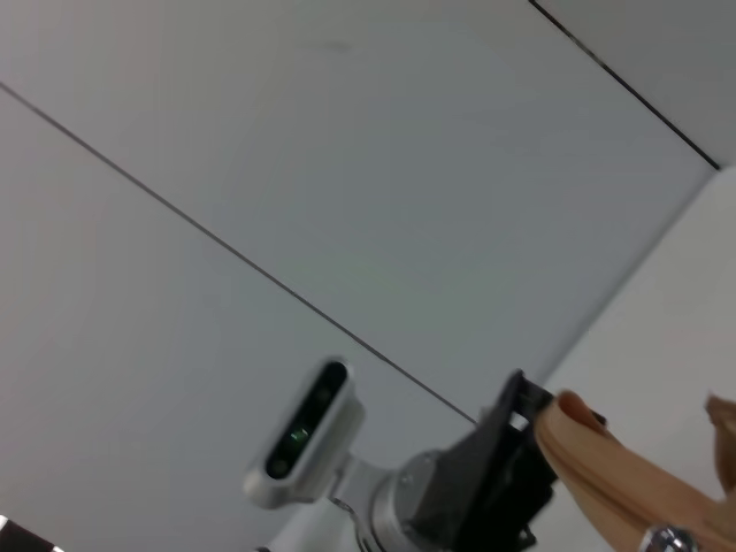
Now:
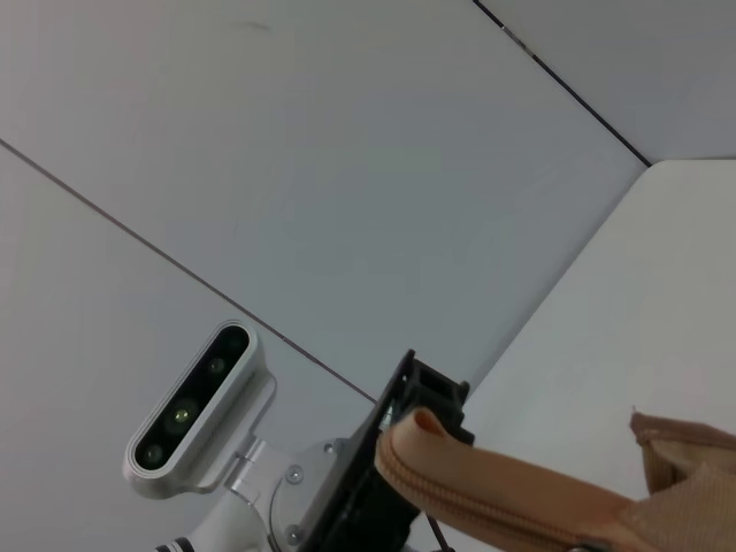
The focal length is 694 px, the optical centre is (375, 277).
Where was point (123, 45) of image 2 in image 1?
[209, 64]
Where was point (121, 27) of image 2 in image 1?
[207, 47]
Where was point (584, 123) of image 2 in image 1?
[651, 126]
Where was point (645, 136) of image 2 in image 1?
[713, 138]
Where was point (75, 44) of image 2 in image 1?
[165, 64]
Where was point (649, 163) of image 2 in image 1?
[718, 167]
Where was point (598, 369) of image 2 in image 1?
[666, 369]
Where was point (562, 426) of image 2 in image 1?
[631, 424]
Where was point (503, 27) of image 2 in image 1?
[568, 33]
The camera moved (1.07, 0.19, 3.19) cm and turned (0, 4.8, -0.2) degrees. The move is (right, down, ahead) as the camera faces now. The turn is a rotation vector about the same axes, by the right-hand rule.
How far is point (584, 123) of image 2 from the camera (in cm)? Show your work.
Match in image 1: (651, 126)
Lens distortion: small
Without the rotation = (651, 126) rotated by (0, -4.8, 0.2) degrees = (586, 131)
Disparity in y = 131 - 123 = 8 px, too small to triangulate
Depth by eye: about 75.6 cm
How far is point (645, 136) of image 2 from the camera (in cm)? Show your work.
Match in image 1: (713, 138)
Lens distortion: small
Without the rotation = (713, 138) rotated by (0, -4.8, 0.2) degrees = (644, 144)
Disparity in y = 144 - 136 = 8 px, too small to triangulate
Depth by eye: about 71.2 cm
